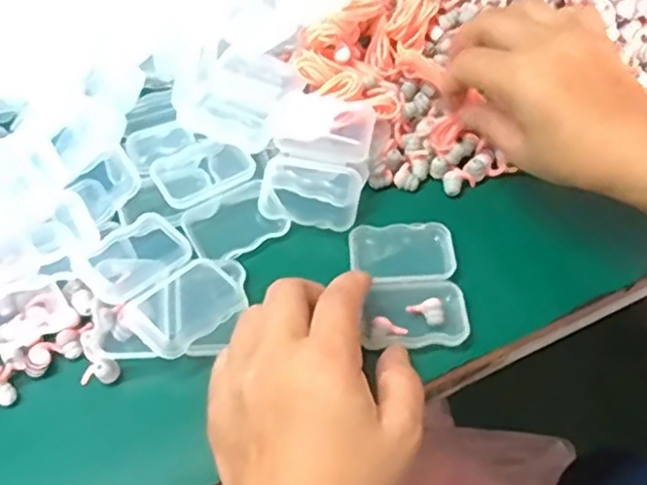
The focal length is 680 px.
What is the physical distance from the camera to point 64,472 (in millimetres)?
311

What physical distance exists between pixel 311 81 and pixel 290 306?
160 mm

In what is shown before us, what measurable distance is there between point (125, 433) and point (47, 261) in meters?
0.10

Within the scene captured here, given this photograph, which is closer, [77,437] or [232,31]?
[77,437]

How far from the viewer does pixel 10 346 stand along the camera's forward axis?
331mm

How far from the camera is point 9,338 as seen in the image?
0.33 meters

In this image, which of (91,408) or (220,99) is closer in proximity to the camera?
(91,408)

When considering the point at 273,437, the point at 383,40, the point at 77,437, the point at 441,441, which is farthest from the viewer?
the point at 441,441

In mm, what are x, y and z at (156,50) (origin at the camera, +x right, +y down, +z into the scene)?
(-108, -124, 439)

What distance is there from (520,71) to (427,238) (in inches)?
3.92

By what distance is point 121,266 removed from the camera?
0.35 meters

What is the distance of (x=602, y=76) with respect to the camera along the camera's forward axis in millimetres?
330

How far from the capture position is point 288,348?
0.29 metres

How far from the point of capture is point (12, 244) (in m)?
0.35

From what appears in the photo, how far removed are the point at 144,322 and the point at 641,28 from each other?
37.1cm

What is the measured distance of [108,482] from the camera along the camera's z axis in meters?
0.31

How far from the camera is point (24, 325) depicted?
13.26 inches

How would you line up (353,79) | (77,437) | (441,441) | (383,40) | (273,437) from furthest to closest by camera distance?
(441,441)
(383,40)
(353,79)
(77,437)
(273,437)

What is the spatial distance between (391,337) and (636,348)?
0.94m

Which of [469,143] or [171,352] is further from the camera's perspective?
[469,143]

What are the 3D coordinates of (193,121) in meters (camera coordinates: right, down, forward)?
(-0.075, -0.070, 0.390)

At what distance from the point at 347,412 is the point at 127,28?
30.1 centimetres

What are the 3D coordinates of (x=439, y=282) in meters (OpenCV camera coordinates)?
(0.060, 0.021, 0.354)
